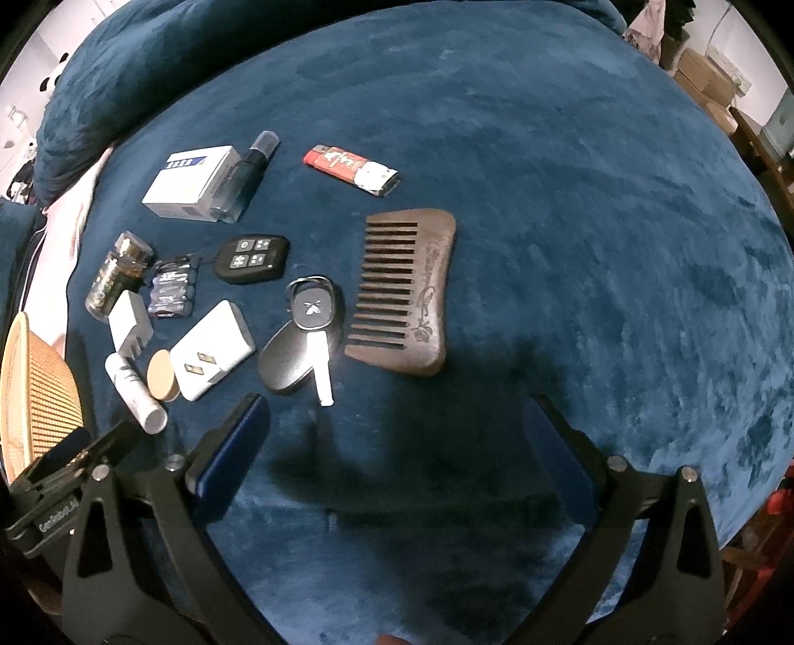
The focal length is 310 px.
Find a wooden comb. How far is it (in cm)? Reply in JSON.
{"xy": [412, 293], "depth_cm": 16.1}
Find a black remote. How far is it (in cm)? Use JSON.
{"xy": [253, 258], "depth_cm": 18.3}
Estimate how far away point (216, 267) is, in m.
0.193
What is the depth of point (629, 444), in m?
0.114
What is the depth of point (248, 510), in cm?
14.7
